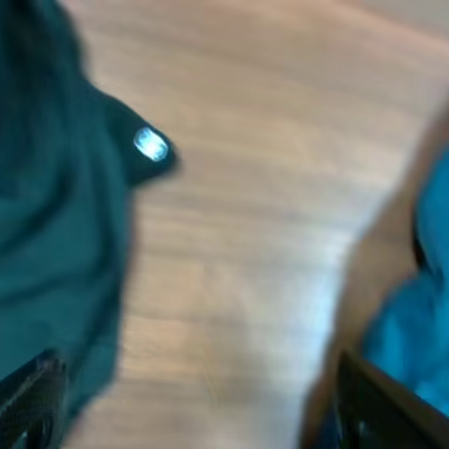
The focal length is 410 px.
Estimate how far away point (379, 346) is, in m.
0.35
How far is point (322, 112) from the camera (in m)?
0.39
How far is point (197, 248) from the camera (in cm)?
35.2
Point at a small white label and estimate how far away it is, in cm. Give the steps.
Position in the image: (149, 142)
Edges: (138, 132), (164, 157)
Span in the image = sqrt((164 - 138)^2 + (157 - 132)^2) = 36 px
True span ≈ 2.8 cm
Depth = focal length * true span / span in the image = 410 * 2.8 / 36 = 31.9 cm
